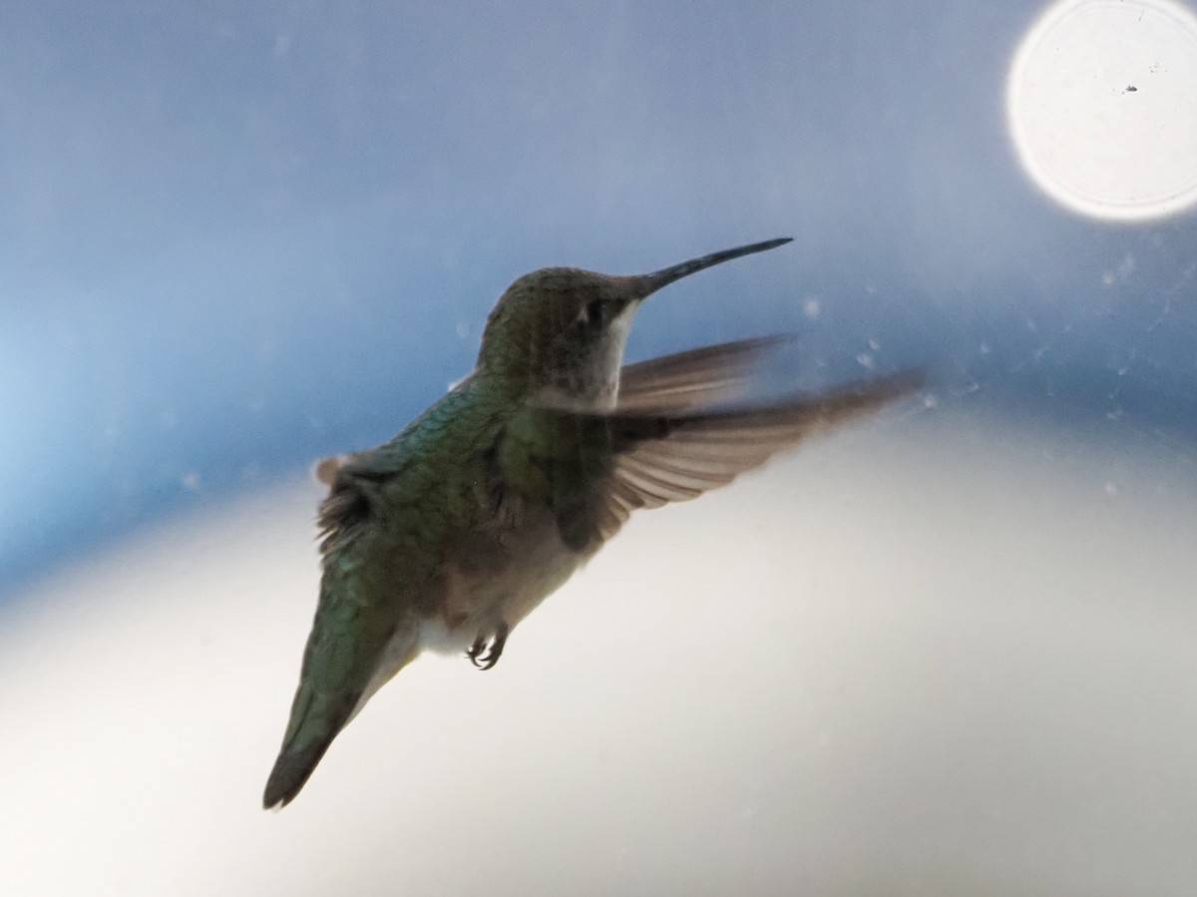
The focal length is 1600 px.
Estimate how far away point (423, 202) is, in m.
0.224
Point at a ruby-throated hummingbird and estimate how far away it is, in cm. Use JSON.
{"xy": [527, 484], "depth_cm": 17.5}
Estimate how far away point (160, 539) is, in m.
0.230
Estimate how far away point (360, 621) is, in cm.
17.4
